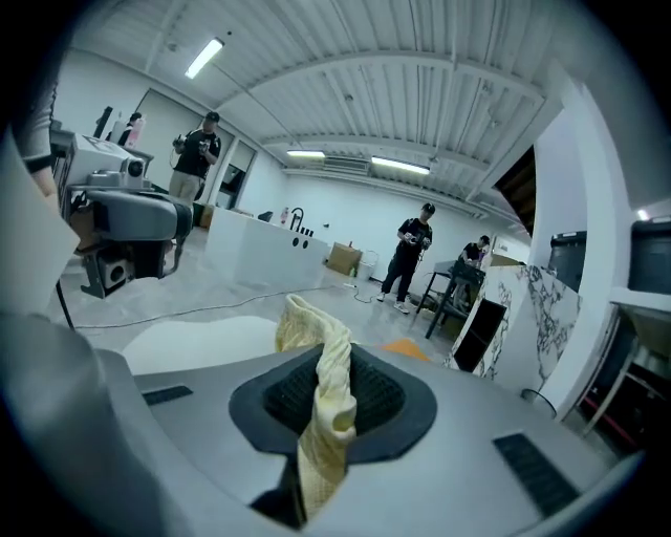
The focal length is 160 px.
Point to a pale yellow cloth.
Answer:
(323, 361)

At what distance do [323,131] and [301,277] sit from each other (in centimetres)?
323.0

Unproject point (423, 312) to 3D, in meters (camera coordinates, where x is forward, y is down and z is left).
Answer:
(2.551, 0.808, -1.492)

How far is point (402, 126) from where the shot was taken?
6.775ft

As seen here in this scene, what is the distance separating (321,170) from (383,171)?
1.82 m

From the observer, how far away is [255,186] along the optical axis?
4275 mm

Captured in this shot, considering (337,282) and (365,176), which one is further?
(365,176)

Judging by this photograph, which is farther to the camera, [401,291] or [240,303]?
[401,291]

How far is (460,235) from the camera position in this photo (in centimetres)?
333.5

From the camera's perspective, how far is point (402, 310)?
215.9 cm

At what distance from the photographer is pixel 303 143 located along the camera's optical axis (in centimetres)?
321.9

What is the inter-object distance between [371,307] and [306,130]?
3975 millimetres

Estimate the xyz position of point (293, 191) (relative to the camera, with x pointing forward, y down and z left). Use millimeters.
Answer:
(5044, -2585, 1570)

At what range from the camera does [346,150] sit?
3.37 m

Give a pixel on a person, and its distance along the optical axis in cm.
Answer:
(412, 258), 215.6 cm

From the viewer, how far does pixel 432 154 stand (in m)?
2.20

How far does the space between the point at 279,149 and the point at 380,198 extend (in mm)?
3328

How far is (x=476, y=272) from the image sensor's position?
1269 millimetres

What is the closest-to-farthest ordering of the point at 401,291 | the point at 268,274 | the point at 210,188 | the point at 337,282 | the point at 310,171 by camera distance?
1. the point at 268,274
2. the point at 401,291
3. the point at 337,282
4. the point at 210,188
5. the point at 310,171
